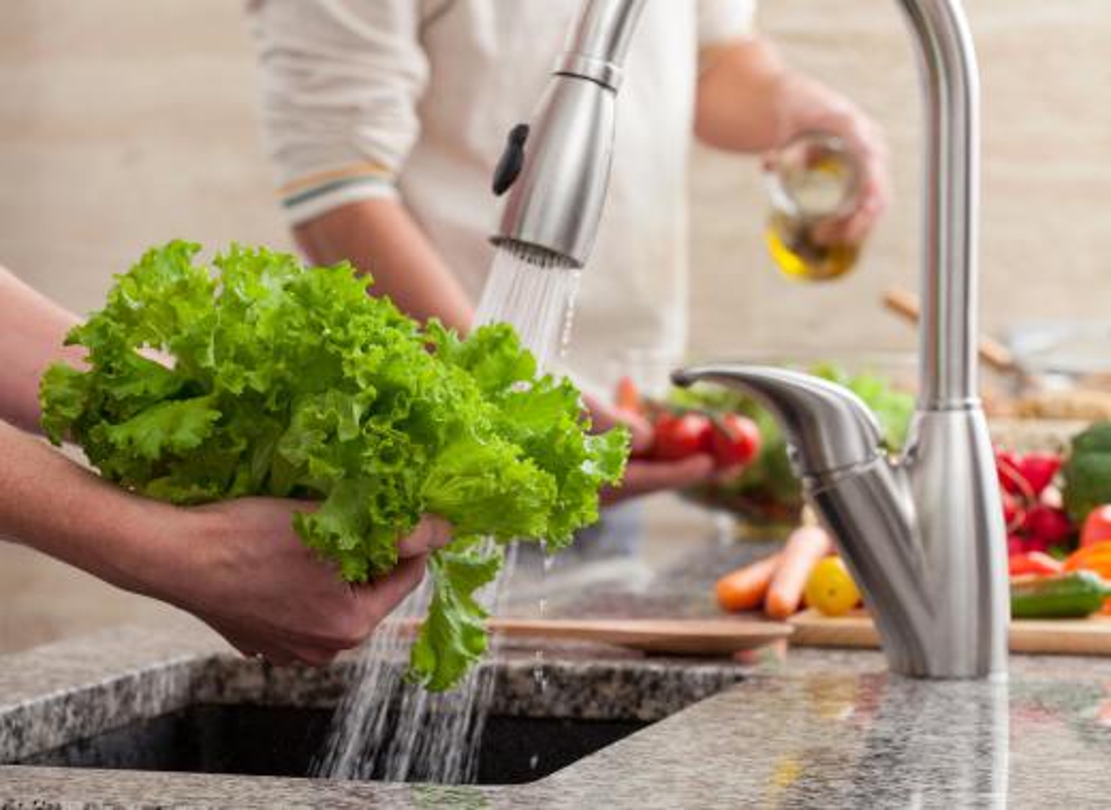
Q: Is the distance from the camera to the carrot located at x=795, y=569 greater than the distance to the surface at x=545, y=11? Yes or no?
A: no
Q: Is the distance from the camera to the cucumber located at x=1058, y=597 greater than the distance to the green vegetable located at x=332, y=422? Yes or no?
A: yes
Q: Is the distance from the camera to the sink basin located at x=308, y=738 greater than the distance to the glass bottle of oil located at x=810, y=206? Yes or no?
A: no
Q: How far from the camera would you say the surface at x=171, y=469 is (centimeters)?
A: 151.3 centimeters
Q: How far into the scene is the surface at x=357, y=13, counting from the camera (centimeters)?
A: 250.6 centimeters
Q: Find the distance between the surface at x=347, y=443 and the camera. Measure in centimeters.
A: 145.1 centimeters
